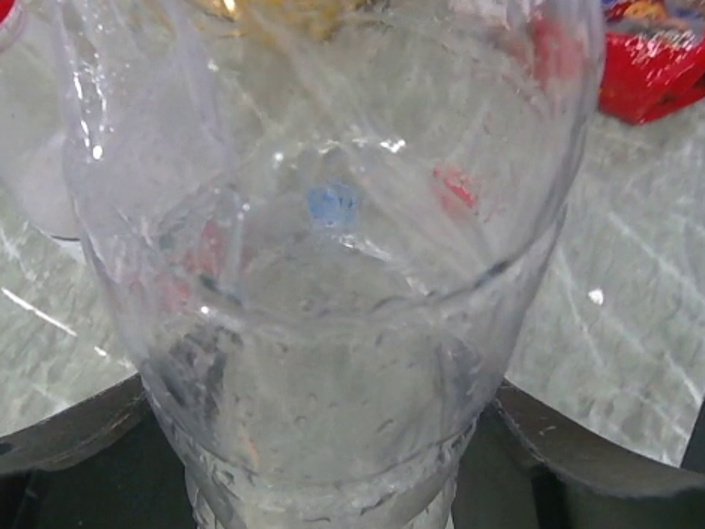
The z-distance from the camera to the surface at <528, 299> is 34.0 centimeters.
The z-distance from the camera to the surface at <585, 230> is 36.2 centimeters.
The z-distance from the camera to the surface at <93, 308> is 35.7 centimeters.
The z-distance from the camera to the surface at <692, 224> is 36.0 centimeters.
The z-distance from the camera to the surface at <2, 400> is 33.5 centimeters.
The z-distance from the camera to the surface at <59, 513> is 6.6 centimeters.
